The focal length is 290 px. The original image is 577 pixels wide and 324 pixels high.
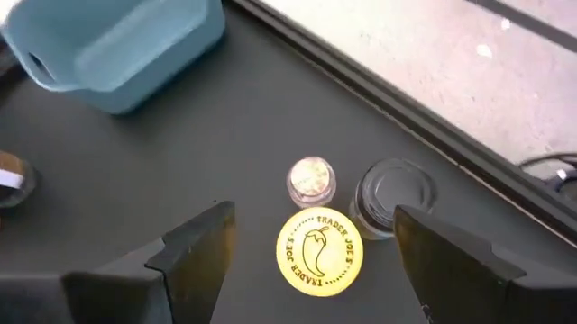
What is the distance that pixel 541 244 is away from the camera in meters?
0.24

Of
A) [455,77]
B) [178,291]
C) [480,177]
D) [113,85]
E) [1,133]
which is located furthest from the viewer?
[455,77]

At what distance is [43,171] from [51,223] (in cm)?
6.3

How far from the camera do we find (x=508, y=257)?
6.6 centimetres

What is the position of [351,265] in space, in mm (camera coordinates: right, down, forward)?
(33, 55, 157)

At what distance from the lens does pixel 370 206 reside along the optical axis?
0.17 meters

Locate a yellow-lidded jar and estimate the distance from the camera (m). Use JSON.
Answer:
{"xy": [319, 250], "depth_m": 0.160}

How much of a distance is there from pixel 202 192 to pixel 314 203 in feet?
0.41

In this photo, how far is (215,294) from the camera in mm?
87

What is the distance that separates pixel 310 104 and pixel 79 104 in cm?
27.5

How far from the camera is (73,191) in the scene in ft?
1.02

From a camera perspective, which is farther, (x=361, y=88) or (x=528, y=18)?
(x=528, y=18)

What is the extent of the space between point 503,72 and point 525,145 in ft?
0.92

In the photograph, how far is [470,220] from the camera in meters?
0.25

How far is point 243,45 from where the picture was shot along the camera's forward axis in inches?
13.28

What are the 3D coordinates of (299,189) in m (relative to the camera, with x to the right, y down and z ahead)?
(0.008, 0.020, 0.217)

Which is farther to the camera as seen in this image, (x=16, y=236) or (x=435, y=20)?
(x=435, y=20)

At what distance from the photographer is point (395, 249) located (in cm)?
25.3
